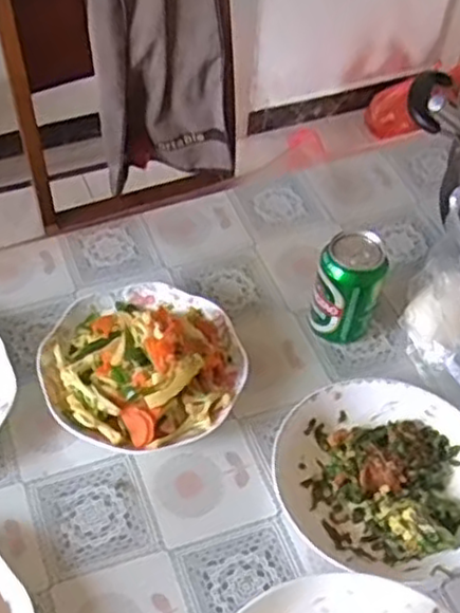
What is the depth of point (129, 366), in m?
0.697
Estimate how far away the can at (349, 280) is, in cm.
75.3
